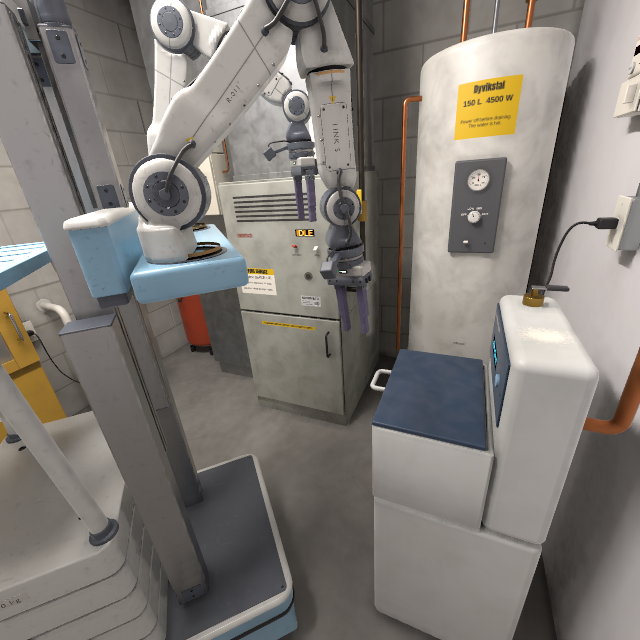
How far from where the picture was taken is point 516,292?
139.2cm

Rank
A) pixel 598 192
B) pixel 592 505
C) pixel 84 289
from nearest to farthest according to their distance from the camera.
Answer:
pixel 84 289 < pixel 592 505 < pixel 598 192

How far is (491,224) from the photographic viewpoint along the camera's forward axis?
1229 millimetres

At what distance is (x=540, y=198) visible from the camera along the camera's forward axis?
1265 millimetres

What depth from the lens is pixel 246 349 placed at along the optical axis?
2128 millimetres

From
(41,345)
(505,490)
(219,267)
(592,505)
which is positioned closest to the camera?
(219,267)

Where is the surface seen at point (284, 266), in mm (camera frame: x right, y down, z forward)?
(-163, -245, 1480)

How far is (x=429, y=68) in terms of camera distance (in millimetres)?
1210

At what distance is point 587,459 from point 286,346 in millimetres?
1220

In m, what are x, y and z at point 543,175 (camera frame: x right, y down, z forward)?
(0.846, -0.547, 1.224)

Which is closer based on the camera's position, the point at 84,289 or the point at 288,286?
the point at 84,289

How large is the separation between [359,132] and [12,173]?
1740 millimetres

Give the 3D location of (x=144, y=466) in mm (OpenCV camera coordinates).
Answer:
(-371, 310, 683)

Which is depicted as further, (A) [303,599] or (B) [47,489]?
(A) [303,599]

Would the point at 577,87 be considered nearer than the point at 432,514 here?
No

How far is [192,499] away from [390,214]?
1.754 m

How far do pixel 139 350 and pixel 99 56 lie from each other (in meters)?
2.158

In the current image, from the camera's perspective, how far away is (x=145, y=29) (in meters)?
1.530

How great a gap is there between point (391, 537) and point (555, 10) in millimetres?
2111

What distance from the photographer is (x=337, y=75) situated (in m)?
0.477

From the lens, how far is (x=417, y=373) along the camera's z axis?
852 mm

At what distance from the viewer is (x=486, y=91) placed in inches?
42.97

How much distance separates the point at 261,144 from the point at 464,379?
1.255 meters
